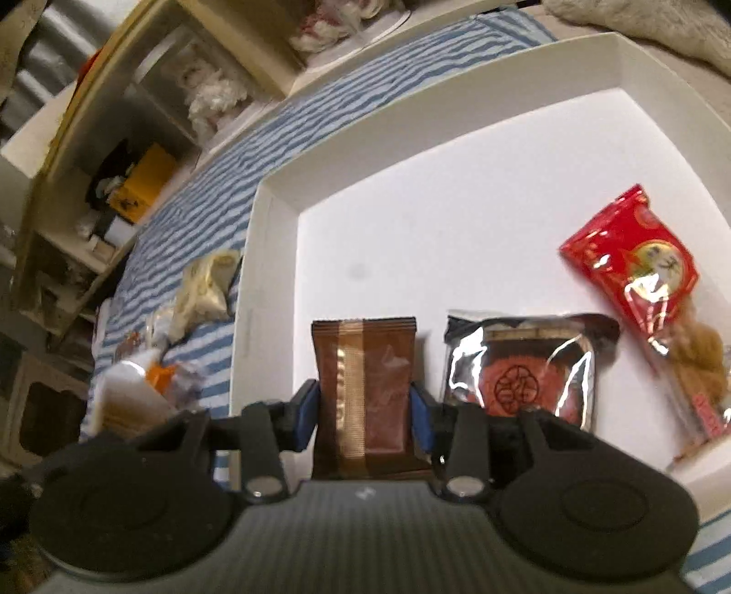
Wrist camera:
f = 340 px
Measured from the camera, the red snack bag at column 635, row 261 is 11.5cm away.
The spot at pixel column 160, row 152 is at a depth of 68.1cm.
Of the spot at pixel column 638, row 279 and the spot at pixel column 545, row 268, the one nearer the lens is the spot at pixel column 638, row 279.
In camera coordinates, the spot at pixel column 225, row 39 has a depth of 32.7cm.
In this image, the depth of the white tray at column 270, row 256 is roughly 25.4cm.
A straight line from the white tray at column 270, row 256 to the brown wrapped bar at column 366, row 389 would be 16.3cm long.
